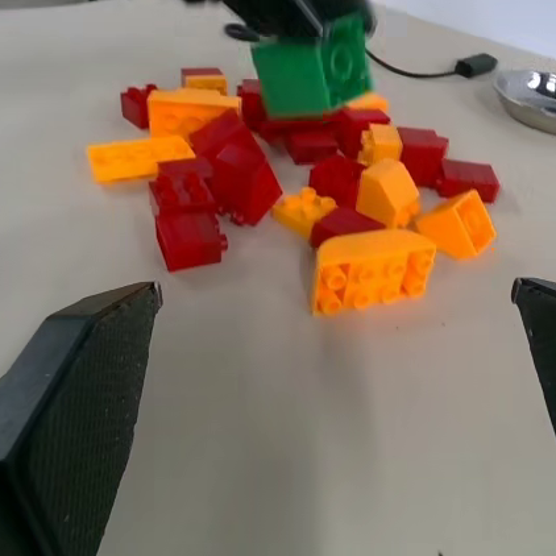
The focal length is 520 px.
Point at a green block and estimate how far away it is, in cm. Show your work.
Position in the image: (312, 70)
Edges: (307, 42), (328, 112)
Size in the image = sqrt((328 - 307)**2 + (112 - 42)**2) = 73 px
Real size ~ 3.1 cm
Depth = focal length * real size / size in the image = 520 * 3.1 / 73 = 22.1 cm
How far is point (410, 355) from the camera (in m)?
0.24
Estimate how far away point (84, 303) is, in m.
0.08
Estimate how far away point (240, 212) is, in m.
0.30
